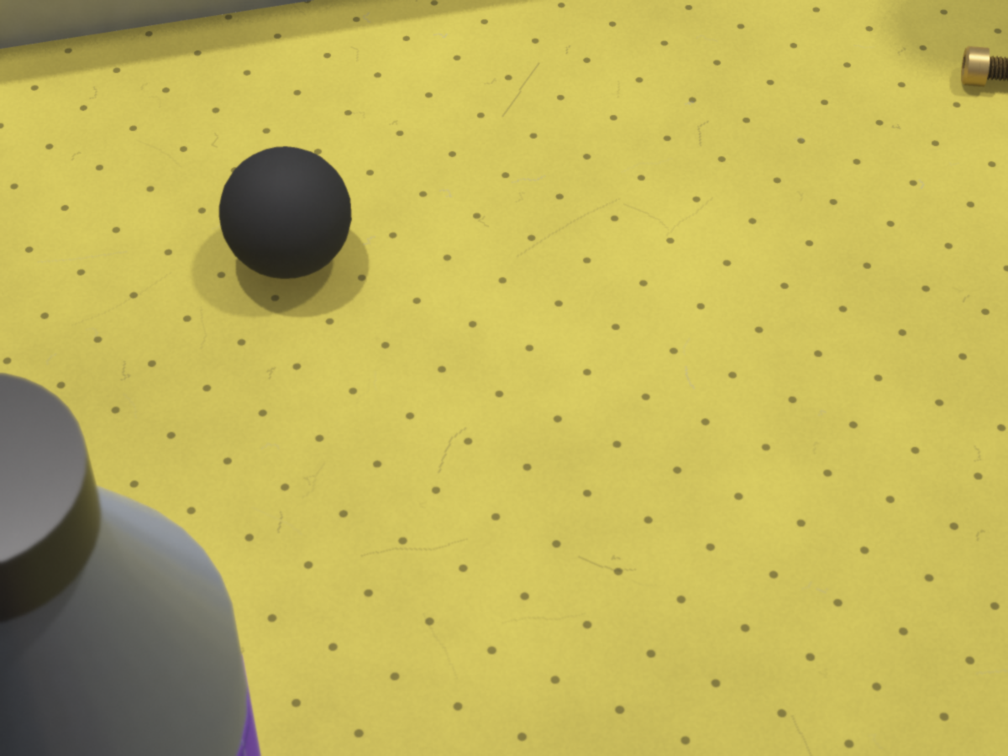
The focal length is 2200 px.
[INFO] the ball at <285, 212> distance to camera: 469 millimetres
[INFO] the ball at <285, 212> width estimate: 28 millimetres
